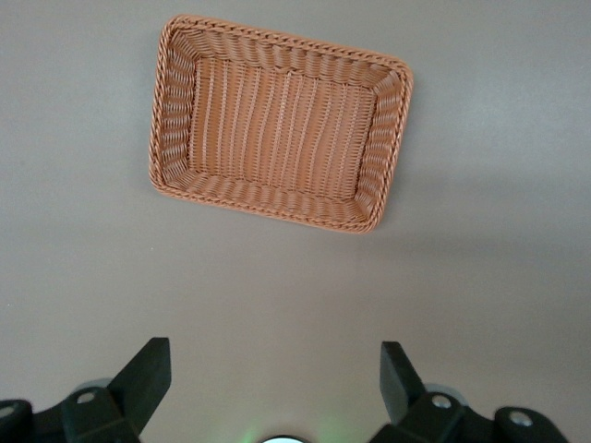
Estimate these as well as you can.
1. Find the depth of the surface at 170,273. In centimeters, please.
61.4 cm.
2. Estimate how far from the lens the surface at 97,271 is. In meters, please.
0.617 m.
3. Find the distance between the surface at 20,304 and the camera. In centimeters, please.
63.6 cm.
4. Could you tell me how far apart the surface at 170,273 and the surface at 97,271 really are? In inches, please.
5.1 in.
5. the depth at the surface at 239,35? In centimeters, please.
46.4 cm.
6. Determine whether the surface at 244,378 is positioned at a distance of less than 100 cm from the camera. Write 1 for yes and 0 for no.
1
